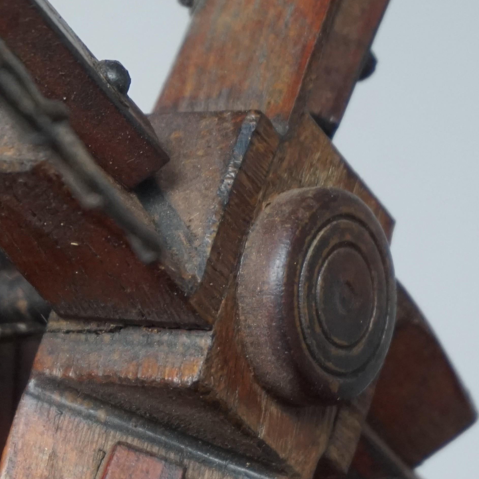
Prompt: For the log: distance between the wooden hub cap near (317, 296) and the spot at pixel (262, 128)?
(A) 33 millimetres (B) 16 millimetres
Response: (A)

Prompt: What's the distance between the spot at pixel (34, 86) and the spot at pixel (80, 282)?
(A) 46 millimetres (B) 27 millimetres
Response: (A)

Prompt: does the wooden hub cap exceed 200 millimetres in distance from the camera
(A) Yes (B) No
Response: (A)

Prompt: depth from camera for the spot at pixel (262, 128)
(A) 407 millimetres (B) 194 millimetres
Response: (A)

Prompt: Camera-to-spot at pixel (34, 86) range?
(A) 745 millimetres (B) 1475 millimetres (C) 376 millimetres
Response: (C)

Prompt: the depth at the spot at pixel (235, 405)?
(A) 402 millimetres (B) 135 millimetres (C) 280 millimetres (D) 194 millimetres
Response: (A)

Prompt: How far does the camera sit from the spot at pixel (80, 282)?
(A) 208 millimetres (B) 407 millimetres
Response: (B)

